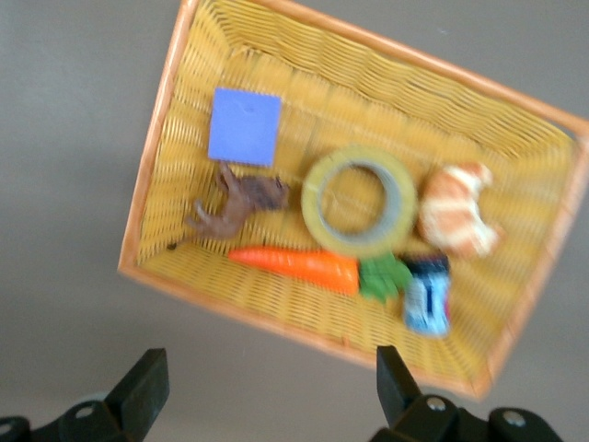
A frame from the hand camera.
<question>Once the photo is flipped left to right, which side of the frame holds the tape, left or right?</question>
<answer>left</answer>
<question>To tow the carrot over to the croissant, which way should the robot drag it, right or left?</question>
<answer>right</answer>
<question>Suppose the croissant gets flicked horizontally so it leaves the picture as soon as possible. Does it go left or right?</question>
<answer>right</answer>
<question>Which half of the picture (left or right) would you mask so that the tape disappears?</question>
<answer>right</answer>
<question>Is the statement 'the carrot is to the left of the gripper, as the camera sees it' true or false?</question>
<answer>false</answer>
